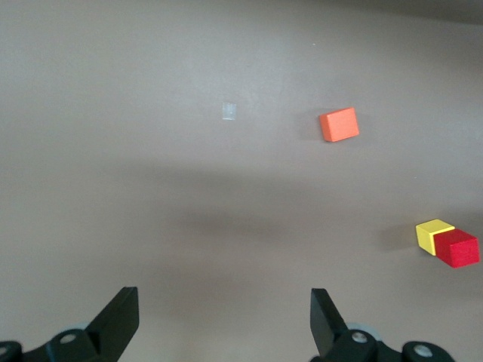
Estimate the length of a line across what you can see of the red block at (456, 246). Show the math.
Physical size ≈ 6.9 cm
Edge pixels: (454, 229), (459, 266)
Size in pixels = √((459 - 454)² + (266 - 229)²) = 37 px
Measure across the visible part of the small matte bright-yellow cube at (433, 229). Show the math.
Physical size ≈ 6.5 cm
Edge pixels: (421, 246), (440, 220)
Size in pixels = √((440 - 421)² + (246 - 220)²) = 32 px
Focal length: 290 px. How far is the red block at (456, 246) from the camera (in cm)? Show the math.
Depth = focal length · physical size / size in pixels = 290 · 6.9 / 37 = 54.1 cm
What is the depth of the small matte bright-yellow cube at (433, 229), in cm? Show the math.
Depth = focal length · physical size / size in pixels = 290 · 6.5 / 32 = 58.9 cm
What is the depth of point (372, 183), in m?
0.584
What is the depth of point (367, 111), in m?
0.556
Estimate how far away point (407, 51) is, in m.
0.538
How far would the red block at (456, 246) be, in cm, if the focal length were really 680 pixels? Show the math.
Depth = focal length · physical size / size in pixels = 680 · 6.9 / 37 = 126.8 cm
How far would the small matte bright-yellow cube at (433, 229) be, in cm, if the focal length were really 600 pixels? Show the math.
Depth = focal length · physical size / size in pixels = 600 · 6.5 / 32 = 121.9 cm
